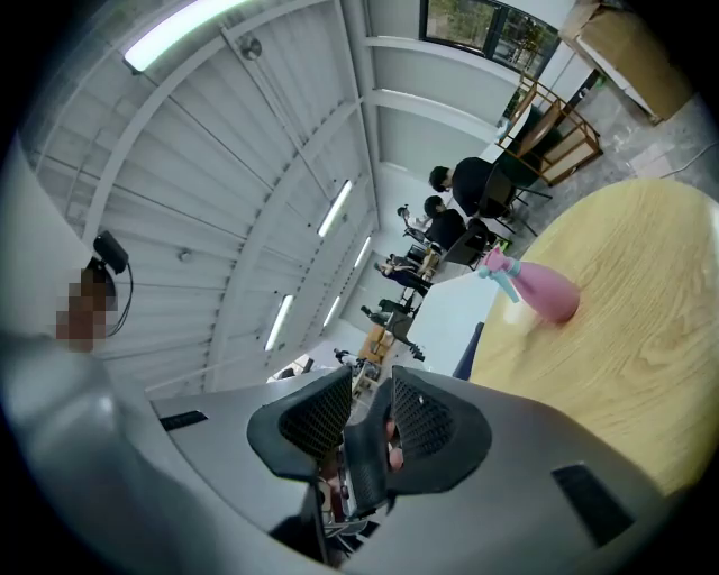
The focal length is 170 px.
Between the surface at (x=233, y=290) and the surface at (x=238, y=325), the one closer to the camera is the surface at (x=233, y=290).
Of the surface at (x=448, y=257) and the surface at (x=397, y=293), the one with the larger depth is the surface at (x=397, y=293).
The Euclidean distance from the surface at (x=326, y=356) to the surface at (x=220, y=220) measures 12 ft.
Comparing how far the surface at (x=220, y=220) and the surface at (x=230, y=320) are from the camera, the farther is the surface at (x=230, y=320).
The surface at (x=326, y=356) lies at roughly 14 ft from the camera.
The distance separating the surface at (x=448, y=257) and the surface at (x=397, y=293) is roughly 9 ft.
